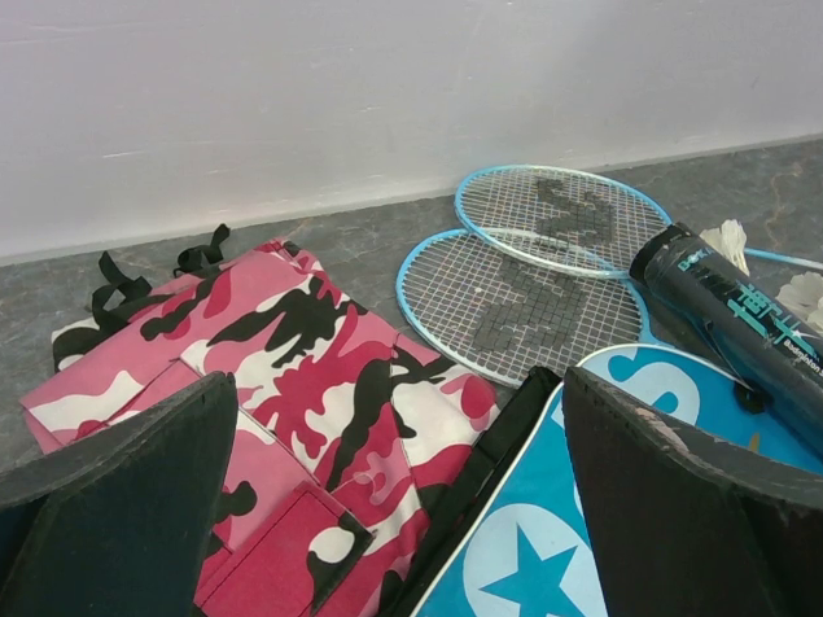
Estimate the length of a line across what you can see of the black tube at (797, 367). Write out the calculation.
Physical span ~ 6.1 cm
Edges: (770, 401), (822, 338)
Span in the image = sqrt((822 - 770)**2 + (401 - 338)**2) = 82 px
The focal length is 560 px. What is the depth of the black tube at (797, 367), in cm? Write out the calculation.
Depth = focal length * physical span / span in the image = 560 * 6.1 / 82 = 41.7 cm
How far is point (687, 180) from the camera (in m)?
0.702
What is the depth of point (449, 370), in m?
0.470
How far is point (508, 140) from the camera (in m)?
0.660
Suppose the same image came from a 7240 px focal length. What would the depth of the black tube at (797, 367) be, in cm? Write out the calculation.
Depth = focal length * physical span / span in the image = 7240 * 6.1 / 82 = 538.6 cm
